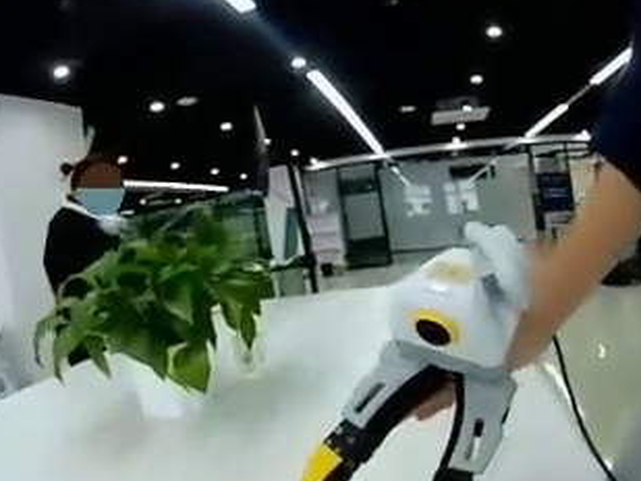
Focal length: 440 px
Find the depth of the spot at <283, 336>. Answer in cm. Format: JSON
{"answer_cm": 116}
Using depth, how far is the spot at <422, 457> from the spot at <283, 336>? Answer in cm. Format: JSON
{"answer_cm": 74}
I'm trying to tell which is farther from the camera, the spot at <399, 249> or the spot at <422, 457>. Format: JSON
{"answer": "spot at <399, 249>"}
